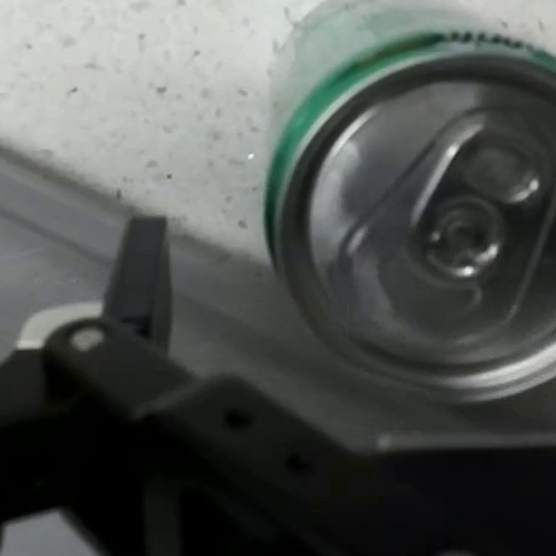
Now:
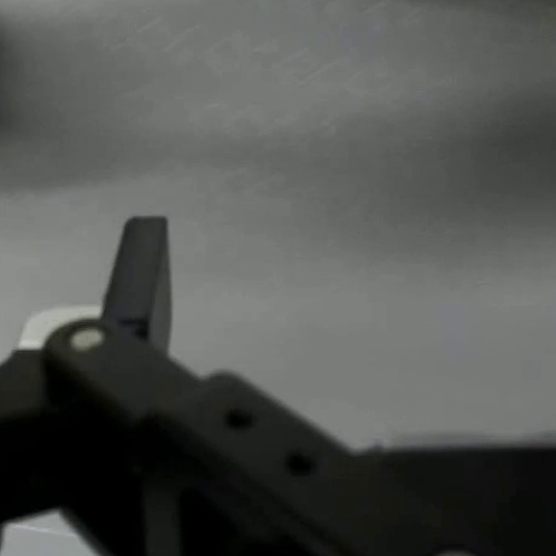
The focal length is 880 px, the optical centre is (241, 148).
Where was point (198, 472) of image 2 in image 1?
on the gripper
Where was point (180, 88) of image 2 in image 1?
out of view
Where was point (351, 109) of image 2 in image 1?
hidden
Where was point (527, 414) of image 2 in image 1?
out of view
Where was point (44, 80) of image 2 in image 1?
out of view
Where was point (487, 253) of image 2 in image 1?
out of view
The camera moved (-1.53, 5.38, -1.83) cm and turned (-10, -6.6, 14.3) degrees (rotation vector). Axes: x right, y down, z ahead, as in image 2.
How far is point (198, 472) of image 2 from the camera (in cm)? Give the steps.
Same point in image 1: it moves with the camera, so can't triangulate
Estimated depth ≈ 8.8 cm
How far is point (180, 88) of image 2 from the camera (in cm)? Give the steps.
Same point in image 1: out of view, so can't triangulate
Estimated depth ≈ 28.4 cm
